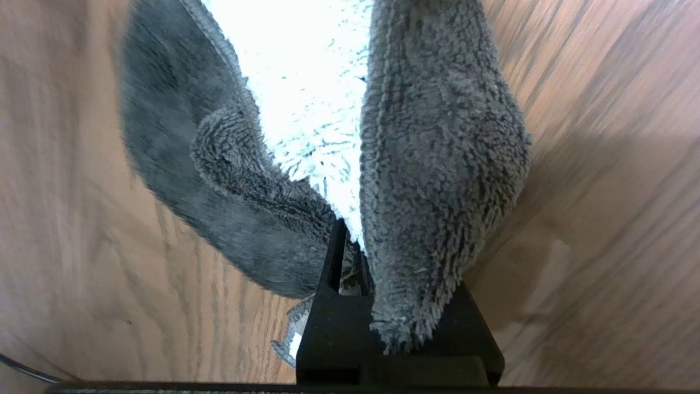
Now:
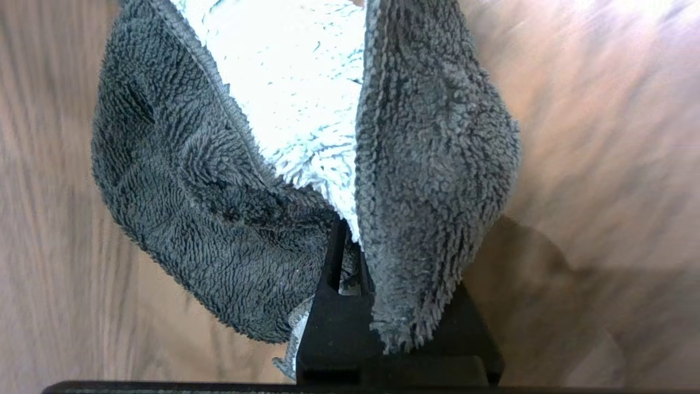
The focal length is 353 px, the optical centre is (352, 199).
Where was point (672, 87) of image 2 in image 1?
out of view
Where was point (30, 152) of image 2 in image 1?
out of view
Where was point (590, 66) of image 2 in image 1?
out of view
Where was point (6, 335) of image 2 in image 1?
out of view
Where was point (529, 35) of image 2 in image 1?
out of view
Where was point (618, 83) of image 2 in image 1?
out of view
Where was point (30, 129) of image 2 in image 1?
out of view
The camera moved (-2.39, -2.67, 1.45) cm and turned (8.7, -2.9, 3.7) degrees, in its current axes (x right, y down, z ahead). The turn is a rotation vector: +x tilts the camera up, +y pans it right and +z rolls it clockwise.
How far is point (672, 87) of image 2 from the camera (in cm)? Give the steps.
Same point in image 1: out of view, so can't triangulate
Depth by eye ≈ 9.0 cm
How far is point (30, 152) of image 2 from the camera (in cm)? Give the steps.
Same point in image 1: out of view, so can't triangulate
Depth by eye ≈ 18.7 cm
